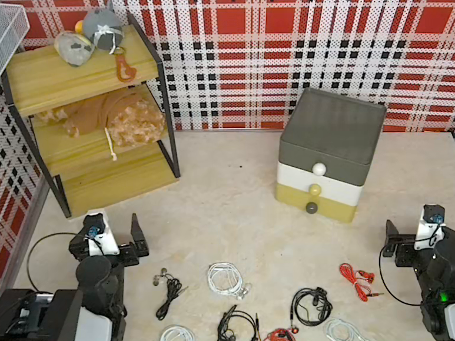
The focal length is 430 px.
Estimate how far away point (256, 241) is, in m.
1.01
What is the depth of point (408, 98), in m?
1.21
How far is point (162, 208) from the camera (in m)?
1.10
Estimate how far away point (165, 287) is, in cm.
93.3
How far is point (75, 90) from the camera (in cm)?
84.8
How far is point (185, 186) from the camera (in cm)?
112.5
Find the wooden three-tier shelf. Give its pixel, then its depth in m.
(105, 135), 0.955 m
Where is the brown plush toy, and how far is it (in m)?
(128, 119), 0.898 m
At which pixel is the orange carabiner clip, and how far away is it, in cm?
(125, 75), 86.8 cm
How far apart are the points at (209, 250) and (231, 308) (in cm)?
15.4
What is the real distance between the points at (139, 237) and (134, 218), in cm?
5.6
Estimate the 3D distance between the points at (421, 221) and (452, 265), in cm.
13.3
